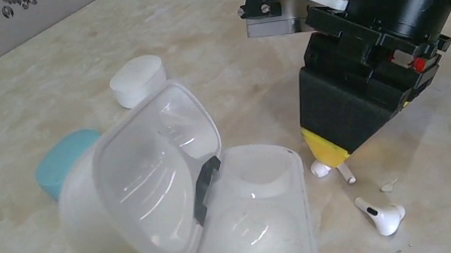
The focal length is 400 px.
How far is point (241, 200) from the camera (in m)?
0.078
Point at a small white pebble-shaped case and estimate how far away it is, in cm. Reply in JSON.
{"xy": [139, 82], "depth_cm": 36.0}
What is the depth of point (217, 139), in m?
0.096
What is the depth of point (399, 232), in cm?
24.0
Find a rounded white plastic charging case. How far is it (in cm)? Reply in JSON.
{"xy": [254, 235], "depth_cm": 6.8}
